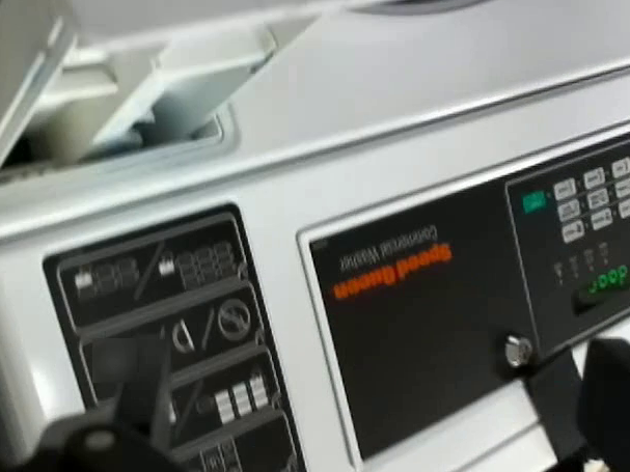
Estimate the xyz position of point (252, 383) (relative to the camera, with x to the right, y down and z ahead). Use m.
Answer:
(-0.034, 0.079, 0.405)

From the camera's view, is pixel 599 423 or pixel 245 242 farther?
pixel 245 242

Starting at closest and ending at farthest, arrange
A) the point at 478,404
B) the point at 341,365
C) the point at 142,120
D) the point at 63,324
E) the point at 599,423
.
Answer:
the point at 599,423
the point at 63,324
the point at 142,120
the point at 341,365
the point at 478,404

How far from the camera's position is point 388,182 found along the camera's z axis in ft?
1.549

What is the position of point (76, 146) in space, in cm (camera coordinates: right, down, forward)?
(-11.6, -4.4, 36.2)

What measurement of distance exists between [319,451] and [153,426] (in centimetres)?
31.6

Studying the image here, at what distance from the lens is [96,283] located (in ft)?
1.175

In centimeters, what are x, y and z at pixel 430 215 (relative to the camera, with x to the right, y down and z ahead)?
(7.1, -1.3, 48.8)

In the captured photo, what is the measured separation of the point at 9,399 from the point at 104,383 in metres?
0.045

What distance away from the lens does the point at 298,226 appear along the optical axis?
430 mm

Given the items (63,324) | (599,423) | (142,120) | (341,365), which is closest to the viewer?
(599,423)

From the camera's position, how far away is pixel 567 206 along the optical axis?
22.25 inches

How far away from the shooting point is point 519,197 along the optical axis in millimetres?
537

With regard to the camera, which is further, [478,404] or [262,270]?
[478,404]

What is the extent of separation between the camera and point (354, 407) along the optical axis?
443 mm

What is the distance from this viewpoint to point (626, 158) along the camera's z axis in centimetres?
61.0

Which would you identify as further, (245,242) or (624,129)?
(624,129)

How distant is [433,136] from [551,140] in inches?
4.41

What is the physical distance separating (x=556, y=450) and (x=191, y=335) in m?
0.290

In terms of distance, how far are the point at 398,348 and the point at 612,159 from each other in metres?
0.250

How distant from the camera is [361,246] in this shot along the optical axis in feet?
1.492

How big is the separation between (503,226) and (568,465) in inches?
7.47

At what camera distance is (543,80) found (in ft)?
1.869
